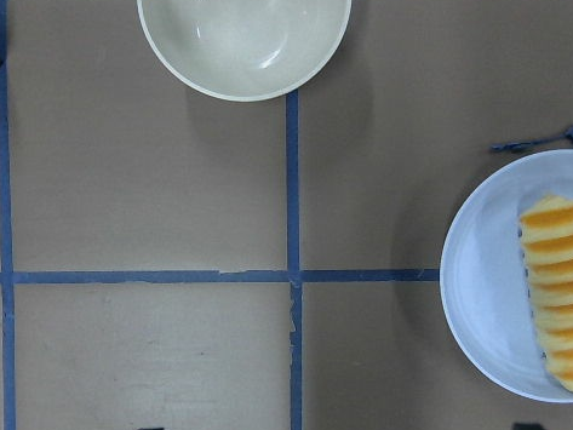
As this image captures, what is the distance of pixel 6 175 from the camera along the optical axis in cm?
47.0

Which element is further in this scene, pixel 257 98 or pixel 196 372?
pixel 196 372

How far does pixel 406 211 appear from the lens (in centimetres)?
46.7

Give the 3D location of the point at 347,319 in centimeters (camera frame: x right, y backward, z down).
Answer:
(5.1, -46.7, 8.7)

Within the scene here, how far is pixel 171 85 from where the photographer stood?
0.470 metres

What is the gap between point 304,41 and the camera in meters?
0.444

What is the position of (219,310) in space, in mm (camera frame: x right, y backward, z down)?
(-56, -468, 80)

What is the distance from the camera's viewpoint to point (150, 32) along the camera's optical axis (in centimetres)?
40.3

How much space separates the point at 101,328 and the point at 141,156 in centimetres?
14.8

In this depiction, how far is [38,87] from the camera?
47.1 cm

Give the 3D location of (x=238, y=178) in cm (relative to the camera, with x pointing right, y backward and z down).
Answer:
(-4.0, -46.9, -3.0)

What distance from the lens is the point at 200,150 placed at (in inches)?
18.47

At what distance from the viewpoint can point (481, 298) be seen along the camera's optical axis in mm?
463

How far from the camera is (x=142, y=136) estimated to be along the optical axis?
470 mm

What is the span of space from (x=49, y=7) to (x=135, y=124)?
0.389 ft

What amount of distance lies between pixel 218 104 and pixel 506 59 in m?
0.241

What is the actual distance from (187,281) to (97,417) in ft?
0.452

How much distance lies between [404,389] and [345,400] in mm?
50

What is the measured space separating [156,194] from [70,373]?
0.167 meters

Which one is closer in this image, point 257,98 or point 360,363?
point 257,98

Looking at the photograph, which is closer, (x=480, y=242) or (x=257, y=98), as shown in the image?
(x=257, y=98)
